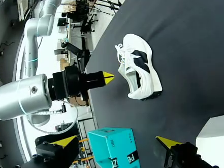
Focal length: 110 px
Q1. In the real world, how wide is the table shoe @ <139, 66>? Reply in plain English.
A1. The width of the table shoe @ <139, 66> is 13.4 cm.

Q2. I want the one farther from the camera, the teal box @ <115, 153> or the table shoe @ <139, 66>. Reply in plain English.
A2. Ranking the teal box @ <115, 153> and the table shoe @ <139, 66> by depth, the farther comes out as the teal box.

